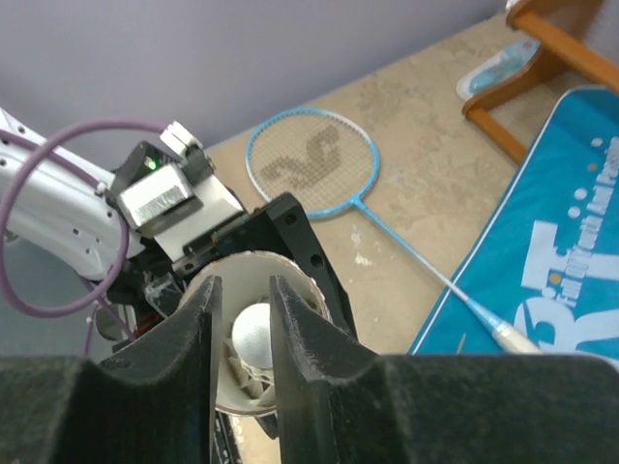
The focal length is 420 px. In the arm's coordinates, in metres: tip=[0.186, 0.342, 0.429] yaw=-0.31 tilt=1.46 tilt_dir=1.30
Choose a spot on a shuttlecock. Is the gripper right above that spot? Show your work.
Shuttlecock: at (251, 324)
Spot straight below the gripper: (347, 431)
Error right in the image ≈ -0.003 m
Error up in the image ≈ -0.008 m (as if seen from straight overhead; perspective puts the point's pixel above the landing spot)
Image right, in the arm's axes = (cos(yaw), sin(yaw)) = (cos(-0.31), sin(-0.31)) = (0.952, -0.305)
Image up, in the arm's axes = (-sin(yaw), cos(yaw)) = (0.305, 0.952)
Move = error right · image right + error up · image up = -0.003 · (0.952, -0.305) + (-0.008) · (0.305, 0.952) = (-0.005, -0.007) m
Goal = tip + move = (0.186, 0.342) + (-0.005, -0.007) = (0.181, 0.335) m
Distance to move = √((-0.005)² + (-0.007)²) = 0.009 m
Lined up (within 0.02 m)? 0.009 < 0.02, so yes
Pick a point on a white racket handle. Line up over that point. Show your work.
White racket handle: at (511, 338)
Spot straight below the gripper: (347, 431)
Error right in the image ≈ 0.191 m
Error up in the image ≈ 0.084 m
Image right, in the arm's axes = (cos(yaw), sin(yaw)) = (cos(-0.31), sin(-0.31)) = (0.952, -0.305)
Image up, in the arm's axes = (-sin(yaw), cos(yaw)) = (0.305, 0.952)
Move = error right · image right + error up · image up = 0.191 · (0.952, -0.305) + 0.084 · (0.305, 0.952) = (0.207, 0.022) m
Goal = tip + move = (0.186, 0.342) + (0.207, 0.022) = (0.393, 0.364) m
Distance to move = √(0.207² + 0.022²) = 0.208 m
Lined up already (within 0.02 m)? 0.208 ≥ 0.02, so no
